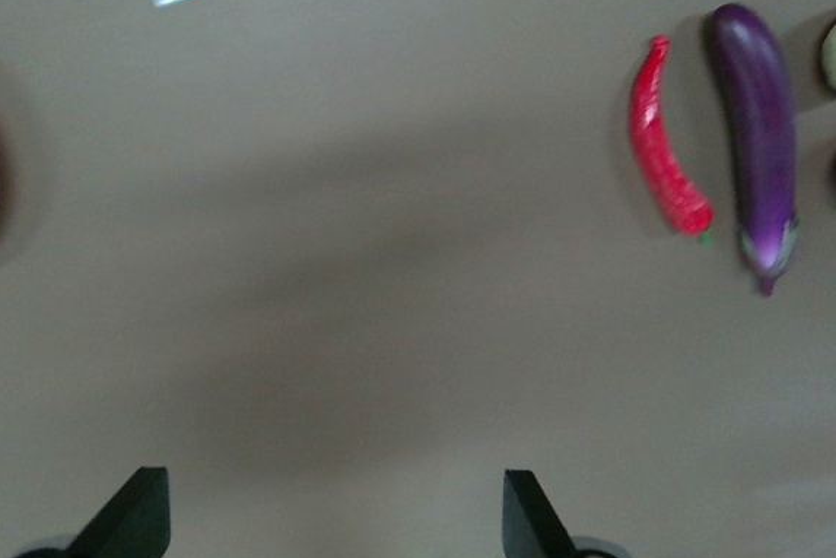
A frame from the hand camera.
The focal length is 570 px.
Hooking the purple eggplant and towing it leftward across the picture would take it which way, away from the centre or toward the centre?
toward the centre

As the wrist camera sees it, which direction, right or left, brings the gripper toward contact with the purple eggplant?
right

